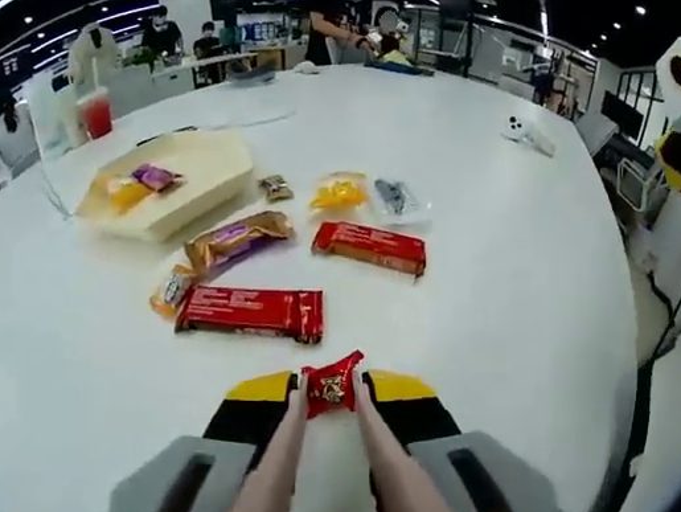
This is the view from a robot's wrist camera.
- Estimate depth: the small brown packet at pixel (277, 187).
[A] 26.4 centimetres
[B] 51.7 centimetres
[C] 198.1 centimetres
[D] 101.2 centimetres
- A
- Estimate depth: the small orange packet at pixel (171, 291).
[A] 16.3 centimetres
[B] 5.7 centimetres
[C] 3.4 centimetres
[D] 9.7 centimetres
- A
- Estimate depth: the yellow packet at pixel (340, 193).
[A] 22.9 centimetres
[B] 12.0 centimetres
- A
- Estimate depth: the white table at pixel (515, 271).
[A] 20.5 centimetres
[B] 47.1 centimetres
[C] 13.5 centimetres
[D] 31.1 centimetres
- A
